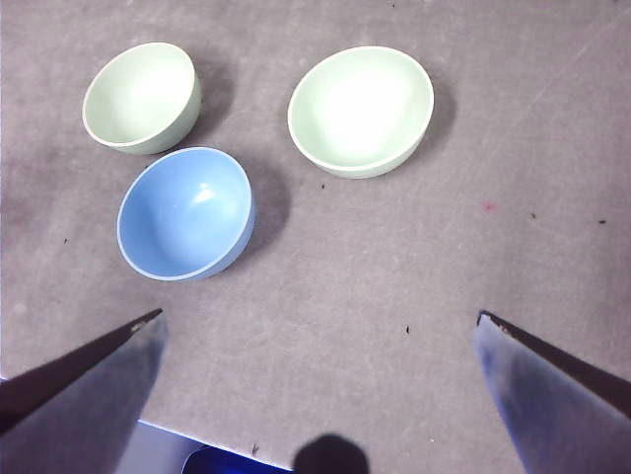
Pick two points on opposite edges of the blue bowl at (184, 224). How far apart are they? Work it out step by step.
Physical size ~ 13.6 cm
Edge pixels: (118, 213), (254, 213)
Size in pixels = 254 - 118 = 136 px
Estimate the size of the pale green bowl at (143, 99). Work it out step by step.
Physical size ~ 13.3 cm
Edge pixels: (84, 98), (200, 98)
Size in pixels = 200 - 84 = 116 px
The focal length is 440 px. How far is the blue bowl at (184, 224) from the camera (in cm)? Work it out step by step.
Distance from the camera = focal length * physical size / size in pixels = 440 * 13.6 / 136 = 44.0 cm
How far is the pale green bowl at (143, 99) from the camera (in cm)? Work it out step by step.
Distance from the camera = focal length * physical size / size in pixels = 440 * 13.3 / 116 = 50.4 cm
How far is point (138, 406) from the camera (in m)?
0.112
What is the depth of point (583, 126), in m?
0.408
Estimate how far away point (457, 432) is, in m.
0.348
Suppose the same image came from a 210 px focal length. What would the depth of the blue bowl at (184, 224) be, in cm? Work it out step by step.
Distance from the camera = focal length * physical size / size in pixels = 210 * 13.6 / 136 = 21.0 cm
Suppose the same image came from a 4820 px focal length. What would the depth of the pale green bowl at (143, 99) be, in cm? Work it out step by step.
Distance from the camera = focal length * physical size / size in pixels = 4820 * 13.3 / 116 = 552.6 cm
